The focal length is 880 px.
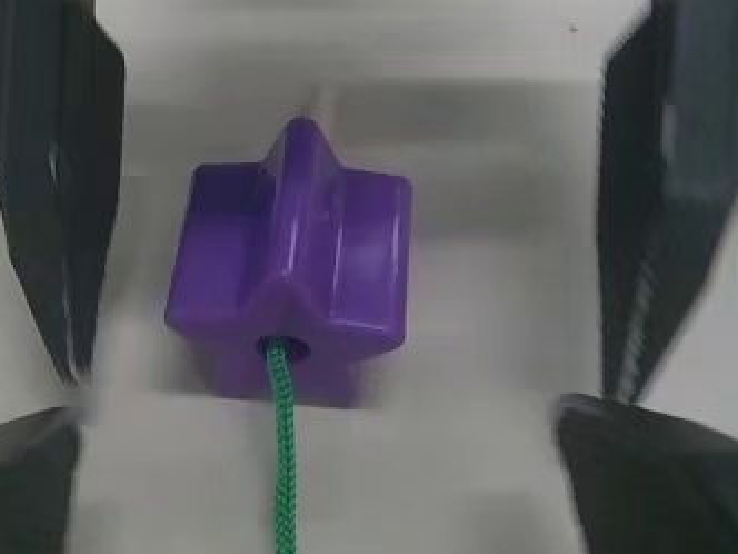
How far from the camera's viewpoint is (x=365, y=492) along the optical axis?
128 millimetres

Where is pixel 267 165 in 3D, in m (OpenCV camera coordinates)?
(-0.016, -0.017, 0.136)

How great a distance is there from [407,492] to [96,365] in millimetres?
54

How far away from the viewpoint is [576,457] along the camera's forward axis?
0.098 m

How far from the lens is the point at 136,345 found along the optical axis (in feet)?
0.467

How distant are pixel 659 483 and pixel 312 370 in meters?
0.063

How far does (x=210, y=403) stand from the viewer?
137 mm

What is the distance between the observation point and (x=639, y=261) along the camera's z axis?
4.49 inches

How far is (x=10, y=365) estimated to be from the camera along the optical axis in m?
0.137

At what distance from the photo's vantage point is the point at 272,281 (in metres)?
0.118

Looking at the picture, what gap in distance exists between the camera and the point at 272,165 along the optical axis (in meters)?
0.134

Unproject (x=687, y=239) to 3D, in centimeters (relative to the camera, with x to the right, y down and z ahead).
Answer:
(3.8, -0.4, 11.2)

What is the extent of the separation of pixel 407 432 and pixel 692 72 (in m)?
0.062

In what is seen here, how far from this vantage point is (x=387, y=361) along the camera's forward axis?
0.145 meters

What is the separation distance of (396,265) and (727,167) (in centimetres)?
4.5

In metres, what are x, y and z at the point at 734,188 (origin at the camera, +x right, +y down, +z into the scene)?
(0.043, -0.010, 0.112)

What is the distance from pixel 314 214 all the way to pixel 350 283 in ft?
0.037

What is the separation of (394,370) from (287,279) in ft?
0.110
